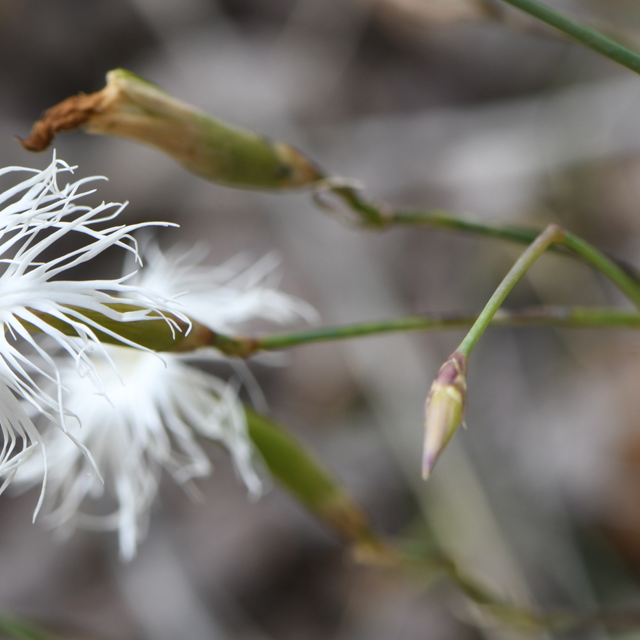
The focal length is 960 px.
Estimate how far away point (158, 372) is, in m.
0.11
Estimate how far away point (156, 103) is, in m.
0.09
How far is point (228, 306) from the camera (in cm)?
11.7
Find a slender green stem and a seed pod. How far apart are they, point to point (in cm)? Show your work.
Slender green stem: at (462, 321), depth ≈ 8.6 cm
Seed pod: at (175, 136), depth ≈ 8.8 cm
Difference in the image plane ≈ 3.1 cm
Depth difference = 8.8 - 8.6 = 0.2 cm
Total distance = sqrt(difference in the image plane^2 + depth difference^2) = sqrt(3.1^2 + 0.2^2) = 3.1 cm
